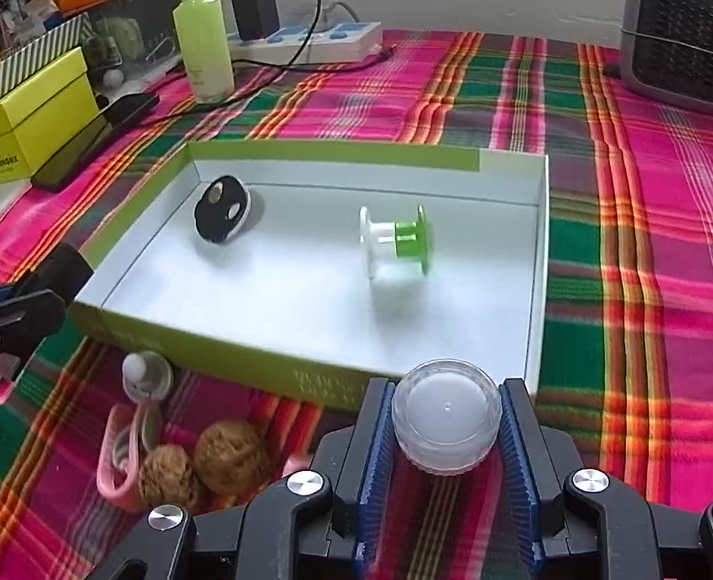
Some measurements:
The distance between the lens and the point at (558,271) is 21.8 centimetres.
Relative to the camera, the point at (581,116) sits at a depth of 32.4 centimetres.
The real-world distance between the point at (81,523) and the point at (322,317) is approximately 15.6 centimetres.
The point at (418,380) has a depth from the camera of 11.5 centimetres.
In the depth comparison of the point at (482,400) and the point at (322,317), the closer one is the point at (482,400).
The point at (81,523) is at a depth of 16.5 centimetres.
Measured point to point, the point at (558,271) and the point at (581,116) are 18.5 centimetres apart.
